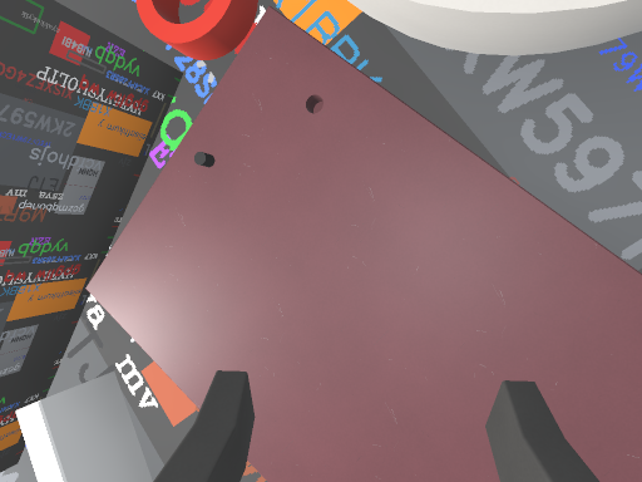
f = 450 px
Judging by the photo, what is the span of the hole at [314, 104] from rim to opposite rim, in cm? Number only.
0.7
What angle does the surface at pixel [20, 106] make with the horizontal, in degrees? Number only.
90
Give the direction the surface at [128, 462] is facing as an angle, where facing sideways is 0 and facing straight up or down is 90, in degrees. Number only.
0
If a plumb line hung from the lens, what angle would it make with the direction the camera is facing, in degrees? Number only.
18
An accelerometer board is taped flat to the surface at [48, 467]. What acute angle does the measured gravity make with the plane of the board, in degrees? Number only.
90
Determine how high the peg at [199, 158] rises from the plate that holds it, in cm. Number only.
0.7
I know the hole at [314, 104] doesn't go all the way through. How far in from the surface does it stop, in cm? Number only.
0.9
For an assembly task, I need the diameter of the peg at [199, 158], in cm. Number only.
0.5
